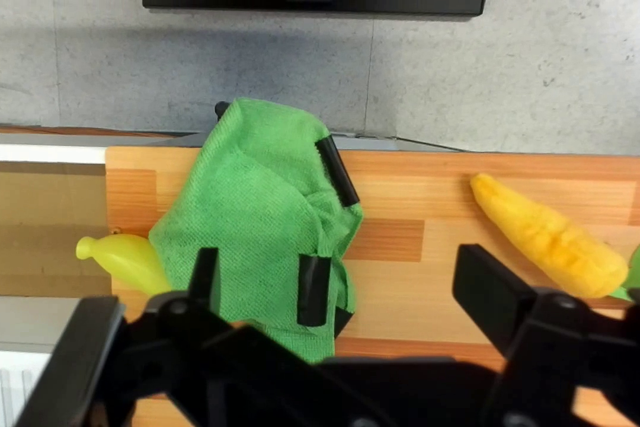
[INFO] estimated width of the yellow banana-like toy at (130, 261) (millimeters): 35
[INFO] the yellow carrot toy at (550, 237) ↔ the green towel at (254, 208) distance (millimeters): 175
